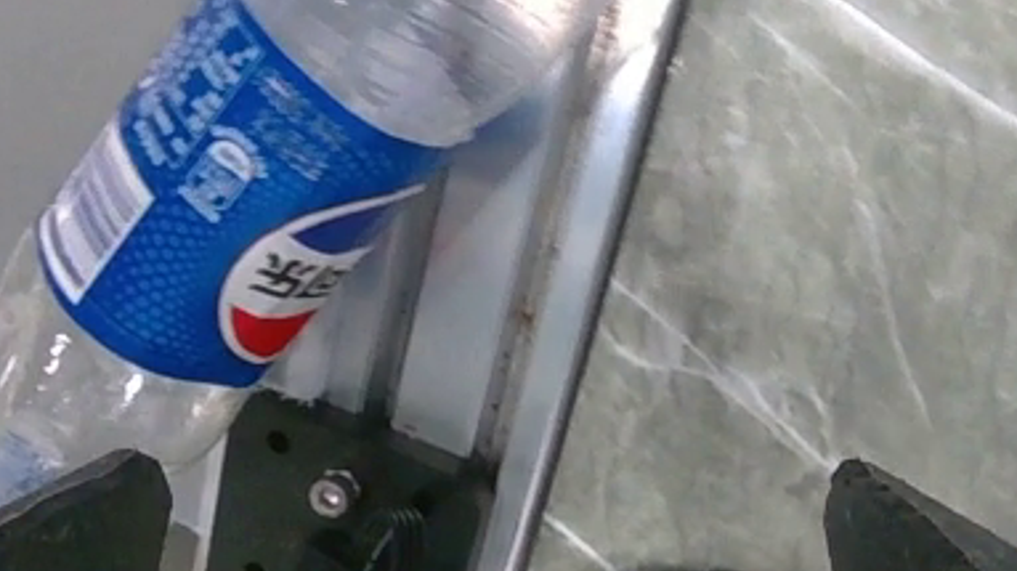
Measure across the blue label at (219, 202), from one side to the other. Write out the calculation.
True size ≈ 5.2 cm
Edge pixels: (117, 117), (330, 294)
Size in the image = sqrt((330 - 117)^2 + (294 - 117)^2) = 277 px
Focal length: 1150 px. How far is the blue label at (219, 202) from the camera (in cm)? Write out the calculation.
Distance = focal length * true size / size in the image = 1150 * 5.2 / 277 = 21.6 cm
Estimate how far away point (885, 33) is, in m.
0.223
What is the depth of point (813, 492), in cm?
25.6
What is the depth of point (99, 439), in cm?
24.3
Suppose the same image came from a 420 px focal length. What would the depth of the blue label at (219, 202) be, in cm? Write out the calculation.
Distance = focal length * true size / size in the image = 420 * 5.2 / 277 = 7.9 cm
